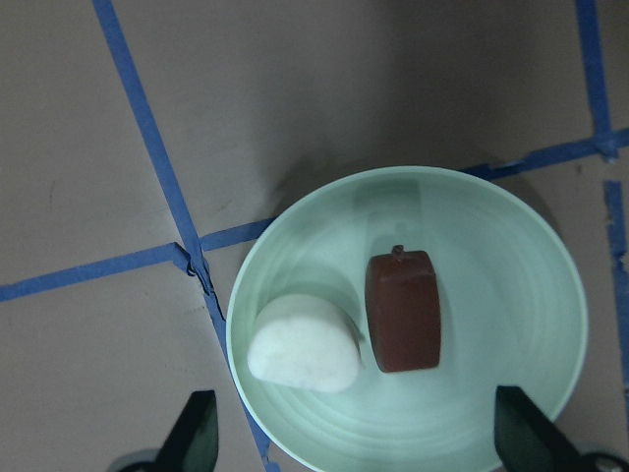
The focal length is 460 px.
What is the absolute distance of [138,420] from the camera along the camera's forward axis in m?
0.31

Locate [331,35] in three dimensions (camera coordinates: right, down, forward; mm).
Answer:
(8, -105, 236)

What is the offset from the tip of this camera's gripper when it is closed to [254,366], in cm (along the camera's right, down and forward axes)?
(-4.6, 1.1, 8.4)

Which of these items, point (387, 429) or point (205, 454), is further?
point (387, 429)

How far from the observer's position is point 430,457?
11.39 inches

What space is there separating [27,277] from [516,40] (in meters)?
0.31

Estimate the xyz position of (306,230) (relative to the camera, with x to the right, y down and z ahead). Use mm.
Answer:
(-6, -4, 253)

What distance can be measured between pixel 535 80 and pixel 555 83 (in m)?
0.01

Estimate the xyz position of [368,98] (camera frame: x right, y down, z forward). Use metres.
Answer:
(0.027, -0.074, 0.244)

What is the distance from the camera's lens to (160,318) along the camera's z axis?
285 millimetres

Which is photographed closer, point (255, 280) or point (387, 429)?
point (255, 280)

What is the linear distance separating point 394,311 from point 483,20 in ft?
0.51

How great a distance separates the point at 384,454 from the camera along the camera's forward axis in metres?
0.29

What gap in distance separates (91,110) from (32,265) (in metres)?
0.10

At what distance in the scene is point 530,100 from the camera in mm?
241

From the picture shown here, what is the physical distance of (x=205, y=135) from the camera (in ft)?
0.83

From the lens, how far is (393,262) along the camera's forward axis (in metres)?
0.23

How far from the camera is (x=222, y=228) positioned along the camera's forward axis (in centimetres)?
26.7

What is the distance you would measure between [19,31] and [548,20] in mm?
276

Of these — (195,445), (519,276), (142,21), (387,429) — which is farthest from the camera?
(387,429)

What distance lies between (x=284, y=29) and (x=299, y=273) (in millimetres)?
133

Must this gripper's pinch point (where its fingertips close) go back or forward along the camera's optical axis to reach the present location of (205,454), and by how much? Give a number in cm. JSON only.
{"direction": "back", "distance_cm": 2.8}

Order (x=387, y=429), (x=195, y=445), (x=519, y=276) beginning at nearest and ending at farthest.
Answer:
(x=195, y=445) < (x=519, y=276) < (x=387, y=429)

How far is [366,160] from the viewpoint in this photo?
253mm

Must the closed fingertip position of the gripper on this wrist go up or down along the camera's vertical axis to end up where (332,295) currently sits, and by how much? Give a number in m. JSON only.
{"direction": "up", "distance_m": 0.023}

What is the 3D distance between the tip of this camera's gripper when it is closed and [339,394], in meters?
0.14

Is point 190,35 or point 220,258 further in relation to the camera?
point 220,258
